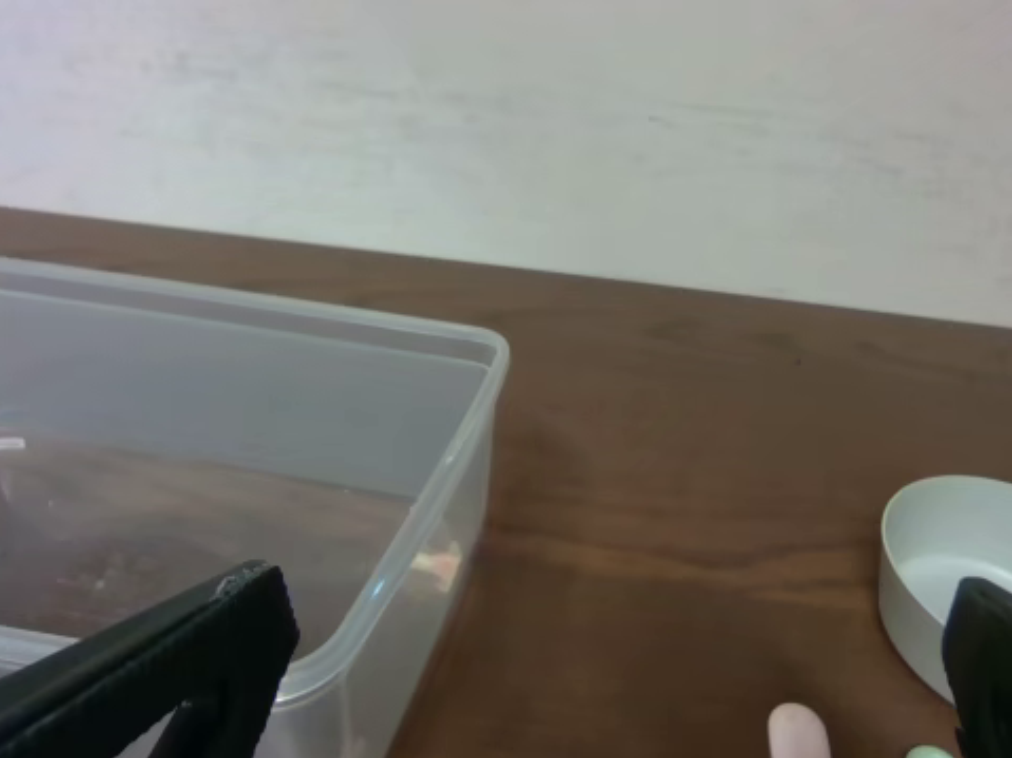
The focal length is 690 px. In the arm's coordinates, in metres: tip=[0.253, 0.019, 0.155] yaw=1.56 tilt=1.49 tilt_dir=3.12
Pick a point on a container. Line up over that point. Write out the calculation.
Container: pixel (195, 429)
Spot straight below the gripper: below the image
Offset right in the image ≈ -0.209 m
Offset up in the image ≈ 0.228 m
Image right, in the arm's axes = (cos(yaw), sin(yaw)) = (cos(1.56), sin(1.56)) = (0.011, 1.000)
Image up, in the arm's axes = (-sin(yaw), cos(yaw)) = (-1.000, 0.011)
Move = offset right * image right + offset up * image up = -0.209 * (0.011, 1.000) + 0.228 * (-1.000, 0.011) = (-0.230, -0.206) m
New position = tip + move = (0.253, 0.019) + (-0.230, -0.206) = (0.023, -0.187) m
Distance to move = sqrt((-0.230)^2 + (-0.206)^2) = 0.309 m
Lined up before moving (within 0.02 m)? 0.309 >= 0.02, so no
